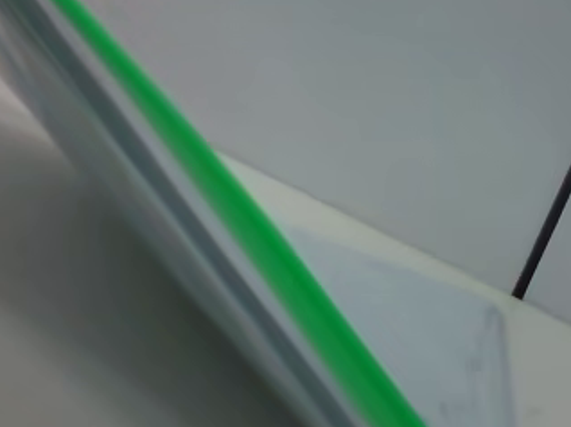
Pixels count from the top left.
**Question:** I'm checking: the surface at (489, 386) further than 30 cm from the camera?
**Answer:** yes

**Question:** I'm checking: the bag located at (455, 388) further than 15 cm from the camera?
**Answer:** yes

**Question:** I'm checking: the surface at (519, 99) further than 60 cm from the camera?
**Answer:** no

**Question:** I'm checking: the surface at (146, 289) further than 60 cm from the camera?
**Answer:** no

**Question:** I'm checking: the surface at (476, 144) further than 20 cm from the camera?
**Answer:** yes

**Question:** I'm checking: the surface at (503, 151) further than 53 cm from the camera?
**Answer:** no

